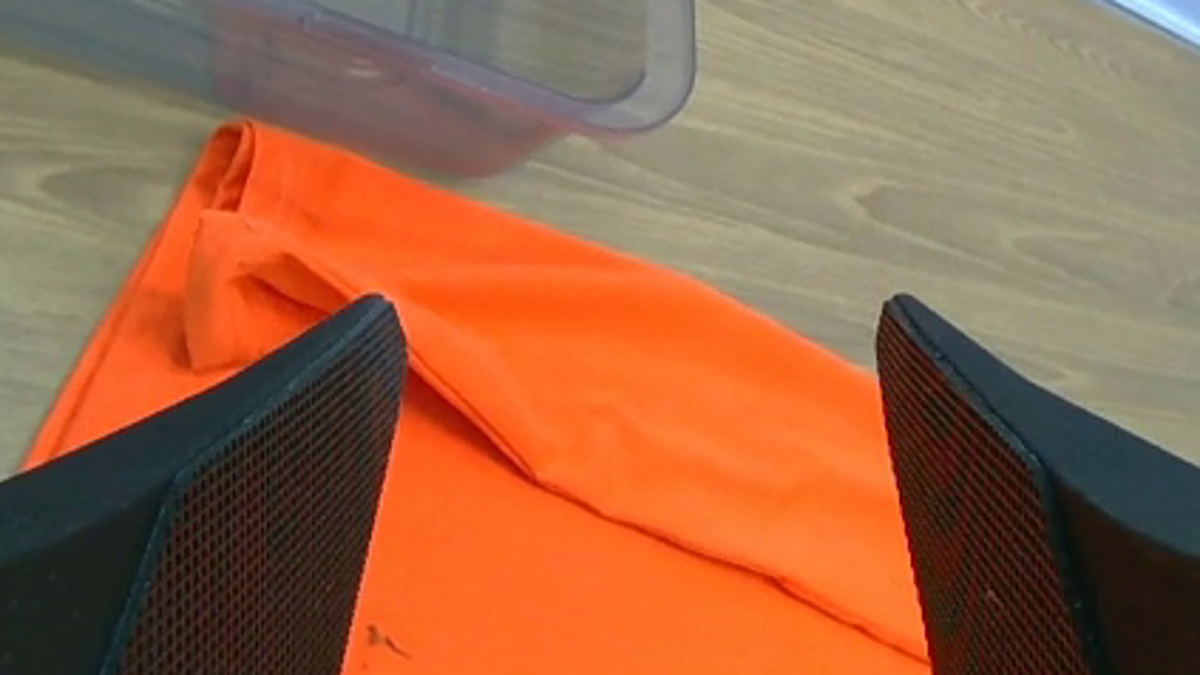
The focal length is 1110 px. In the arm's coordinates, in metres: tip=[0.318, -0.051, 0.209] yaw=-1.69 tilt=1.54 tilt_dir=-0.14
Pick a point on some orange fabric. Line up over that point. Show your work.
Orange fabric: at (636, 608)
Spot straight below the gripper: (232, 637)
Offset right in the picture: about 0.121 m
Offset up in the picture: about 0.027 m
Picture right, in the arm's axes = (cos(yaw), sin(yaw)) = (cos(-1.69), sin(-1.69)) = (-0.119, -0.993)
Picture up, in the arm's axes = (-sin(yaw), cos(yaw)) = (0.993, -0.119)
Move = offset right * picture right + offset up * picture up = 0.121 * (-0.119, -0.993) + 0.027 * (0.993, -0.119) = (0.012, -0.123) m
Goal = tip + move = (0.318, -0.051) + (0.012, -0.123) = (0.330, -0.174) m
Length of the move = sqrt(0.012^2 + (-0.123)^2) = 0.124 m
Lined up before the move (within 0.02 m)? 0.124 >= 0.02, so no
